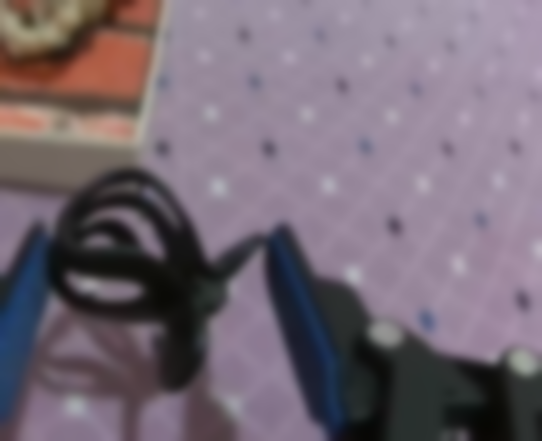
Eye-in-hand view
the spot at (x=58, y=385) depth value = 6.2 inches.
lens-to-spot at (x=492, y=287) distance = 8.5 inches.
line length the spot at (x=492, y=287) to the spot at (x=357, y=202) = 3.1 inches.
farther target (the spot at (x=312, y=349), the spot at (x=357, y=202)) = The spot at (x=357, y=202).
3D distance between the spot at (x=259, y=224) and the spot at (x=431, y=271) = 3.2 inches.
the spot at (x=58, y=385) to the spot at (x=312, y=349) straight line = 4.5 inches.
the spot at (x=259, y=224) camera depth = 8.7 inches.
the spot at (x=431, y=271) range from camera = 8.5 inches.
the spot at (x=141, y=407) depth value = 6.3 inches.
